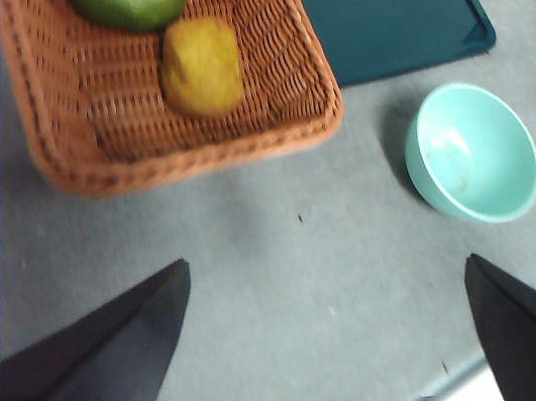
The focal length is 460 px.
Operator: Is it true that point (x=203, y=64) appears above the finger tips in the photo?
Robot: yep
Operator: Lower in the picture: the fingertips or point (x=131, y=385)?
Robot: point (x=131, y=385)
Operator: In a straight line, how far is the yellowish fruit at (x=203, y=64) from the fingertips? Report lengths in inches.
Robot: 8.8
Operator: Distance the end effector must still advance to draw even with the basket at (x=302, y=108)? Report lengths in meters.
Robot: 0.233
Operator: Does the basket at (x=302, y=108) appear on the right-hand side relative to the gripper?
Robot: nope
